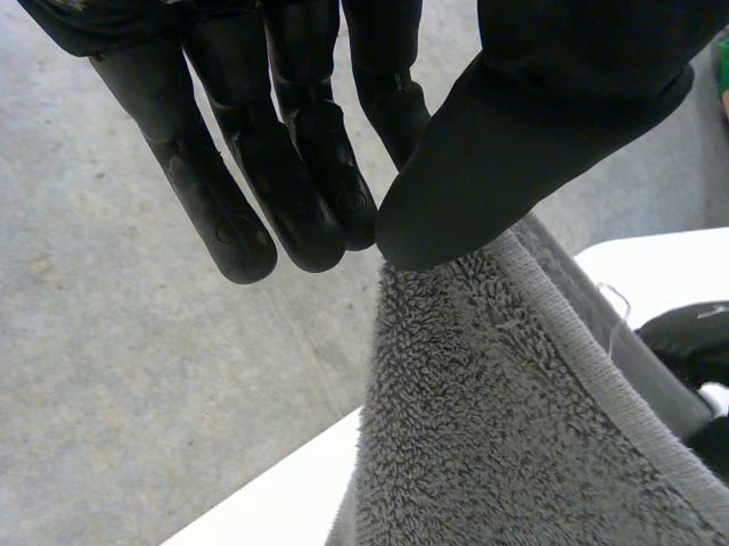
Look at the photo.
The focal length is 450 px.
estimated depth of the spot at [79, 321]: 590 millimetres
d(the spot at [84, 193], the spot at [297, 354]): 373 millimetres
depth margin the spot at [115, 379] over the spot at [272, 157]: 469 millimetres
